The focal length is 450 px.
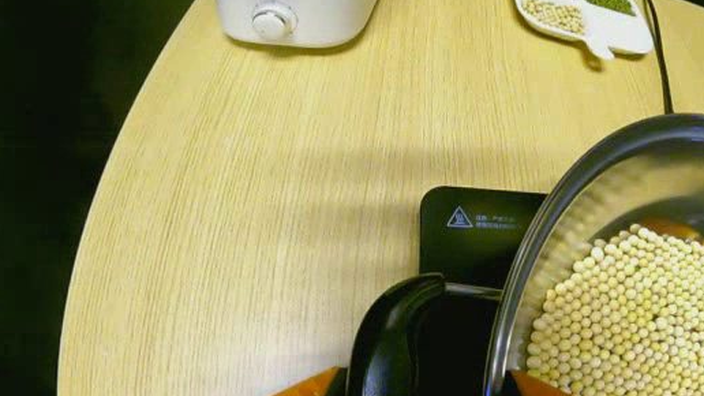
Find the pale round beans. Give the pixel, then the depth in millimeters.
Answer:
[648, 335], 164 millimeters

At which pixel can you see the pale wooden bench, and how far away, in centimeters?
(266,164), 27.9 centimeters

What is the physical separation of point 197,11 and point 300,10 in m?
0.141

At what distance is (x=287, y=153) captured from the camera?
0.284m

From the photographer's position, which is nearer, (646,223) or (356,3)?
(646,223)

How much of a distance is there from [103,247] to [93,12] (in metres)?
0.344

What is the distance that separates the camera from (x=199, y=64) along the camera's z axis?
32.2 cm

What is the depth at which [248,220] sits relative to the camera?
0.260 meters

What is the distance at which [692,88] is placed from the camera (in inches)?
13.43

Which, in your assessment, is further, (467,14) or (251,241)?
(467,14)

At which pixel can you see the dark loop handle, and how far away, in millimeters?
[386,383], 117 millimeters

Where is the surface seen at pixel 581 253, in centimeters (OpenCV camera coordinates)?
(11.1, 3.1, 18.9)

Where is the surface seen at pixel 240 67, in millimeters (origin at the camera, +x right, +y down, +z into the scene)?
(-90, -114, 322)

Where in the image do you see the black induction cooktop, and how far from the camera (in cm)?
(474,227), 21.1 cm

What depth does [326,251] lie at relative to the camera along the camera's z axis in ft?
0.827

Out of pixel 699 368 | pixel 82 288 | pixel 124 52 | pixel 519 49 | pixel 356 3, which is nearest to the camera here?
pixel 699 368

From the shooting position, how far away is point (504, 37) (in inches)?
14.02

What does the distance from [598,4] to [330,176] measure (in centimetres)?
36.8

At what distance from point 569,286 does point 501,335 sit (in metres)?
0.082

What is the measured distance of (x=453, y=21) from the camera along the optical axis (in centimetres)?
36.4

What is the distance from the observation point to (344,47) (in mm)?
338
